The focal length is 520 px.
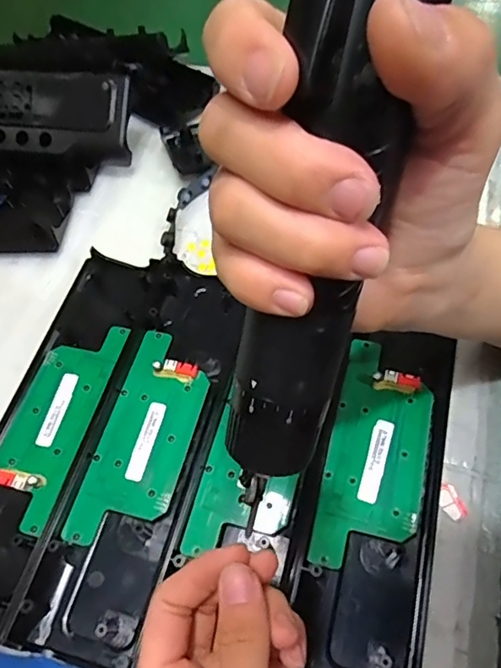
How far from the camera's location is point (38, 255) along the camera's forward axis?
1.353 ft

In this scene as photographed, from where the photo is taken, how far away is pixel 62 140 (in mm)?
433

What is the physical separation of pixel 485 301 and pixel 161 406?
0.199 m

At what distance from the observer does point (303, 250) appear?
13.4 cm

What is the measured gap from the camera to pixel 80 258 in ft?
1.320

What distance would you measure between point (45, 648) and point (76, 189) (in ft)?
1.083

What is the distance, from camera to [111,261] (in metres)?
0.388

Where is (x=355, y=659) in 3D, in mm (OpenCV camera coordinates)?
(52, 162, 252)

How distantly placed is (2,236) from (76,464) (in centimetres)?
21.3

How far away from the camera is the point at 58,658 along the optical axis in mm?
267

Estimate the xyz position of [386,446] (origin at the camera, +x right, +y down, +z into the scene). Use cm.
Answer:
(8.0, 6.7, 29.8)

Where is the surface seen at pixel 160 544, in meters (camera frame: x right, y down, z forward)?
(-0.051, 0.120, 0.292)

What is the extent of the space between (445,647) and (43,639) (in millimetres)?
208

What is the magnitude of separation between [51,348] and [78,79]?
220 millimetres

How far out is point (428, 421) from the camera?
307mm

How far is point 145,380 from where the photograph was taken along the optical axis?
0.335 meters

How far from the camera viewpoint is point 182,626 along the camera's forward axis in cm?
21.4
